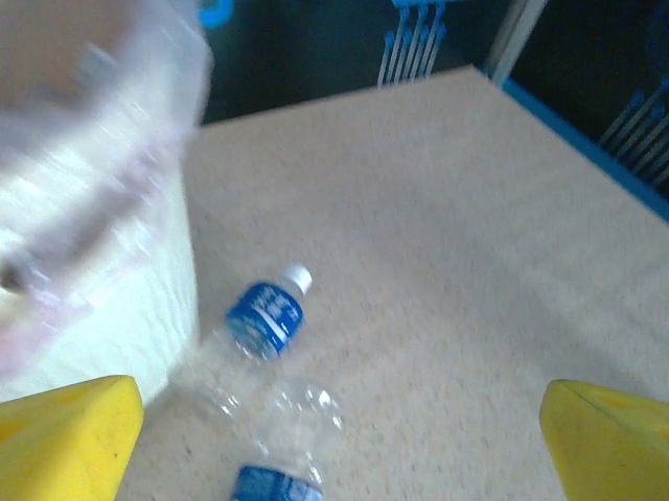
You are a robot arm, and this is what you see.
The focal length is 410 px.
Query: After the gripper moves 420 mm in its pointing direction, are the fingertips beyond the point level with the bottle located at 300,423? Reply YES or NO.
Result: YES.
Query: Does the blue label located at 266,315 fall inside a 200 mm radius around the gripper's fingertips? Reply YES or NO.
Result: NO.
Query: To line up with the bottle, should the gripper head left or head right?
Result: Left.
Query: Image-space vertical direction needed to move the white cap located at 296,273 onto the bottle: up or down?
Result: Down.
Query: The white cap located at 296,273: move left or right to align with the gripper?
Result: Right.
